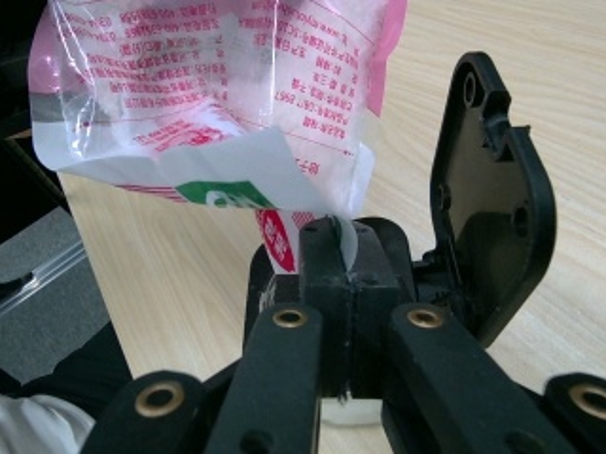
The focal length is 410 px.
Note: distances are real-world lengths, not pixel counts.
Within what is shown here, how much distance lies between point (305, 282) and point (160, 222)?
0.30 metres

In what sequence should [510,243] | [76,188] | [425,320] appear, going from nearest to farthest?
[425,320]
[510,243]
[76,188]

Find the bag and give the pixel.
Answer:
(218, 93)

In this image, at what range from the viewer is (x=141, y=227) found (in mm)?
362

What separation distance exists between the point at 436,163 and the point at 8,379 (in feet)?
1.77

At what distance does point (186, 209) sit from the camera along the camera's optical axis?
358mm

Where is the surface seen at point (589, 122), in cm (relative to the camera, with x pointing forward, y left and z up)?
(28.5, -19.8, 7.3)

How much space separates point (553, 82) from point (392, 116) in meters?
0.12

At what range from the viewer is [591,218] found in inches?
9.65

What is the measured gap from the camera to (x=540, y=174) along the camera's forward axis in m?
0.09

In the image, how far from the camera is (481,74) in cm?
11.0

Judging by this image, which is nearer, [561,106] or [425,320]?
[425,320]

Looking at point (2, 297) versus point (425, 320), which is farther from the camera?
point (2, 297)

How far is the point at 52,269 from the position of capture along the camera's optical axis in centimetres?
129.2

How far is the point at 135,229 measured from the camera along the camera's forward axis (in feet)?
1.19

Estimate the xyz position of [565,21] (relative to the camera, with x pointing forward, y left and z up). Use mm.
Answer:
(351, -224, 175)

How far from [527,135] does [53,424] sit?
1.207 ft

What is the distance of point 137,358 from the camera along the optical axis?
283mm
